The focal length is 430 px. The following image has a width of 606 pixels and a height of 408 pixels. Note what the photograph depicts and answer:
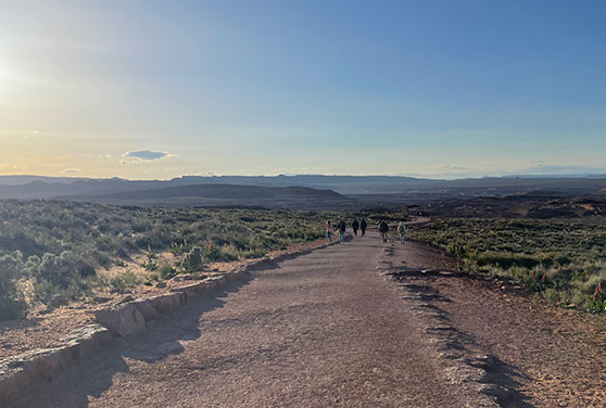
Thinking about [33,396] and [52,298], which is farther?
[52,298]

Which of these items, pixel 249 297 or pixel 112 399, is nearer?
pixel 112 399

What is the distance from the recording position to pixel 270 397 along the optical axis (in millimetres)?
5791

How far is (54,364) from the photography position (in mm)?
6120

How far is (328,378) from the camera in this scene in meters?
6.45

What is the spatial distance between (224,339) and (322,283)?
19.3 ft

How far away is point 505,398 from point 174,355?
5.29m

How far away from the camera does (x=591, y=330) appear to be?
32.4 feet

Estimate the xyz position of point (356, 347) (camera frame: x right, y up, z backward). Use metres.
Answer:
(0.99, -2.67, -7.82)

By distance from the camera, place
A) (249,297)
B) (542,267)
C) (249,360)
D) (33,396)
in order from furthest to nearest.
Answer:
(542,267) > (249,297) > (249,360) > (33,396)

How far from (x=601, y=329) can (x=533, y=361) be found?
3.52 m

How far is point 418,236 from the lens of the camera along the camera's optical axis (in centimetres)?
3554

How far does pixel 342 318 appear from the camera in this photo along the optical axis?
9774mm

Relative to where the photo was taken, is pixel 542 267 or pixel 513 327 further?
pixel 542 267

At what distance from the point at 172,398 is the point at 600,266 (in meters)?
18.9

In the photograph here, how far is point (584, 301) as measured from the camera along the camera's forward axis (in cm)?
1237

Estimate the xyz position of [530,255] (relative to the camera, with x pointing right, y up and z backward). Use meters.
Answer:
(11.27, -2.61, -21.57)

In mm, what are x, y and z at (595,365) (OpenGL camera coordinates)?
(5190, -2879, -7667)

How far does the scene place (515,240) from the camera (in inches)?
1258

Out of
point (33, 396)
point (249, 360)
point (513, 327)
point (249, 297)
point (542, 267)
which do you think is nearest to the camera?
point (33, 396)

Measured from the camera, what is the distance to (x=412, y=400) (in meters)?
5.71

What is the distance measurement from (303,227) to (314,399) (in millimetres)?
32168

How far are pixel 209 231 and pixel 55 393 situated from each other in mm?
21329
